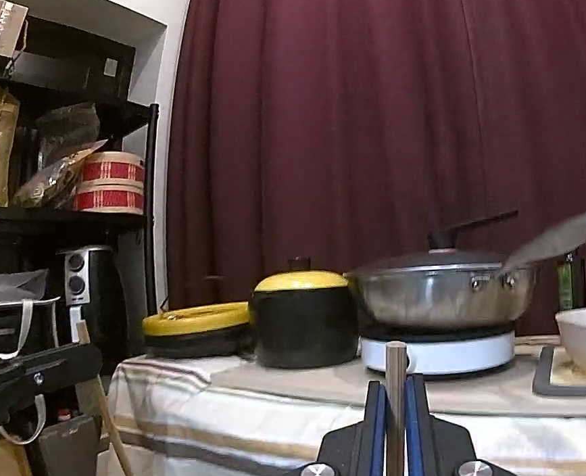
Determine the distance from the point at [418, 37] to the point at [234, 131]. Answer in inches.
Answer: approximately 24.5 in
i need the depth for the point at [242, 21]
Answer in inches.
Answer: approximately 52.0 in
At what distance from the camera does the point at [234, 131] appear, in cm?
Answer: approximately 129.4 cm
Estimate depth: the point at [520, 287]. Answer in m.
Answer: approximately 0.506 m
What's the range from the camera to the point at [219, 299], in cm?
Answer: approximately 128.2 cm
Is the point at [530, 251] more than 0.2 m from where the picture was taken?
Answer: yep
